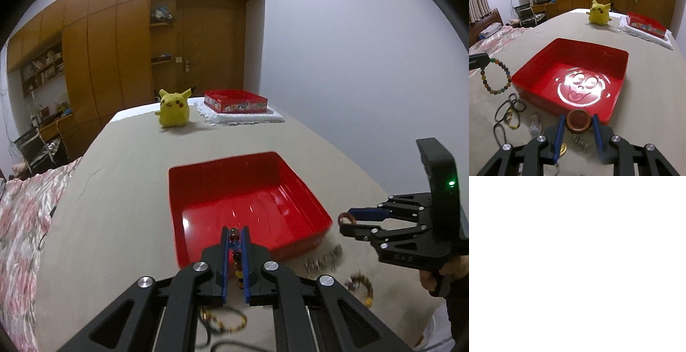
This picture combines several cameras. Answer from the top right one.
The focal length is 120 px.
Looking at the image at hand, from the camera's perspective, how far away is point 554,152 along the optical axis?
7.0cm

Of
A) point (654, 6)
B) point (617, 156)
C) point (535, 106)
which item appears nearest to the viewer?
point (617, 156)

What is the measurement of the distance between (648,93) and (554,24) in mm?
683

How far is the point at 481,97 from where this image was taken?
0.30m

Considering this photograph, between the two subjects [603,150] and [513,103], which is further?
[513,103]

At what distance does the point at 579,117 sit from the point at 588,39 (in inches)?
17.73

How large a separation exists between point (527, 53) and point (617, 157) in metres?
0.50

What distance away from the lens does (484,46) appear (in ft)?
4.56

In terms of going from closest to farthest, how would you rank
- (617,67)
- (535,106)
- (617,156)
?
(617,156) → (535,106) → (617,67)

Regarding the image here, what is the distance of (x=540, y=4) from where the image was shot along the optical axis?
85.00 inches

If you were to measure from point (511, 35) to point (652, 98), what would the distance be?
2025mm

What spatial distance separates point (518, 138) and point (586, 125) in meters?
0.19

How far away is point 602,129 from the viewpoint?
0.307 ft

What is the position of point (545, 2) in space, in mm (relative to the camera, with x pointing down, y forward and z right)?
(-2090, 2189, -792)

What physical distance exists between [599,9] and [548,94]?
1.846 ft

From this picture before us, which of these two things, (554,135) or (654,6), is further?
(654,6)

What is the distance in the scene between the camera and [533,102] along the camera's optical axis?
10.48 inches

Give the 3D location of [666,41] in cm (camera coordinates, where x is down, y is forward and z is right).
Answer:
(-28.0, 48.8, 52.6)

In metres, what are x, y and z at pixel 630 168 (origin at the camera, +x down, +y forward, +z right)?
(0.046, 0.050, 0.031)

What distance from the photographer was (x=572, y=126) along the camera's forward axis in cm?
11.1

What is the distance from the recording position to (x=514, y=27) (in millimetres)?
2082

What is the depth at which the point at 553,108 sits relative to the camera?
0.23 meters

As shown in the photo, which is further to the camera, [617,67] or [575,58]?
[575,58]
